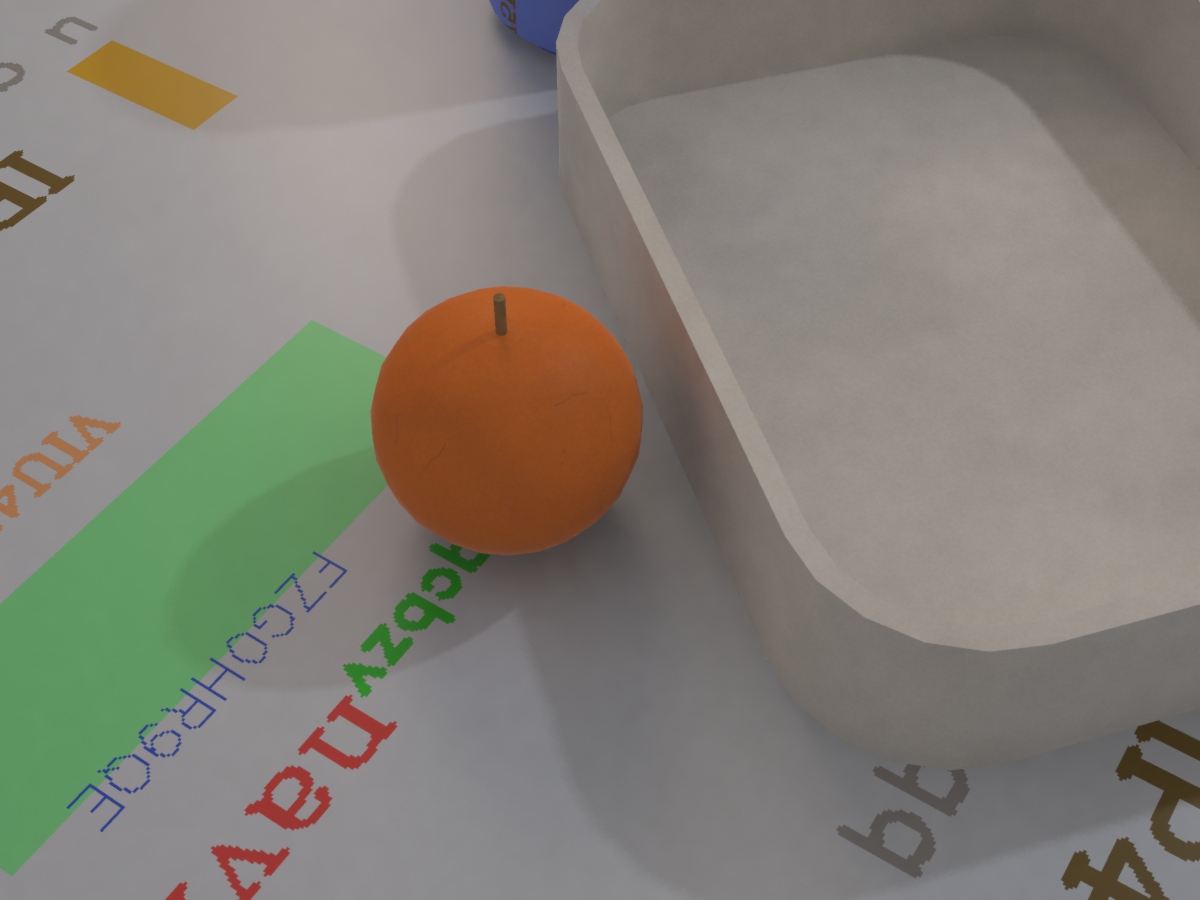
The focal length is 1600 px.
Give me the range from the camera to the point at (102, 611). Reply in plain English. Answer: That's 0.363 meters.
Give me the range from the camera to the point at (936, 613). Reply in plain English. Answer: That's 0.359 meters.
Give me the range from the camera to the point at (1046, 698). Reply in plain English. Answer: That's 0.320 meters.
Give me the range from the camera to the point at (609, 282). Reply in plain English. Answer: That's 0.424 meters.
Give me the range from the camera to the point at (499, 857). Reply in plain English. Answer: That's 0.324 meters.
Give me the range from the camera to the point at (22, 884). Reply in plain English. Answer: That's 0.320 meters.
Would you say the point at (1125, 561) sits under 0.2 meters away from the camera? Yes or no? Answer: No.
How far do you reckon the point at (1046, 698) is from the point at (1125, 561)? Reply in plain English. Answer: ~0.063 meters
